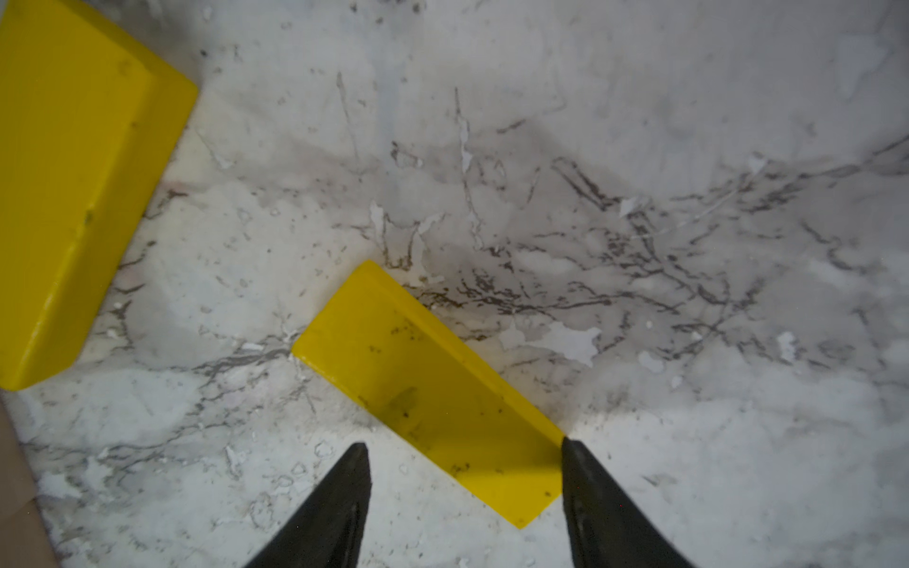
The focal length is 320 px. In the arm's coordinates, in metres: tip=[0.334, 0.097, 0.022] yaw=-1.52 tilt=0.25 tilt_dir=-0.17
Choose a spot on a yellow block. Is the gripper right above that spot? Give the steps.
Yellow block: pixel (374, 344)
Where the gripper would land: (458, 462)
Error right in the image ~ -0.023 m
Error up in the image ~ 0.036 m
Image right, in the arm's axes = (cos(yaw), sin(yaw)) = (cos(-1.52), sin(-1.52)) = (0.051, -0.999)
Image up, in the arm's axes = (-sin(yaw), cos(yaw)) = (0.999, 0.051)
Move = error right * image right + error up * image up = -0.023 * (0.051, -0.999) + 0.036 * (0.999, 0.051) = (0.035, 0.025) m
New position = tip + move = (0.334, 0.097) + (0.035, 0.025) = (0.369, 0.122) m
Distance to move = sqrt(0.035**2 + 0.025**2) = 0.043 m
Lined up (within 0.02 m)? 0.043 >= 0.02, so no
